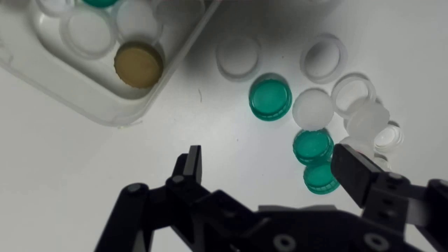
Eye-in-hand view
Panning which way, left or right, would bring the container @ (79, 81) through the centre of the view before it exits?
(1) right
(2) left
(2) left
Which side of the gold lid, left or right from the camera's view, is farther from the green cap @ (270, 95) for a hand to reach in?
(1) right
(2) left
(2) left
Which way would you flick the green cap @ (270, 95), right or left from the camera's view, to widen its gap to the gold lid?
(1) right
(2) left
(1) right
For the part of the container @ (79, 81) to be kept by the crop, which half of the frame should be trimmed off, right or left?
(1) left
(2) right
(2) right
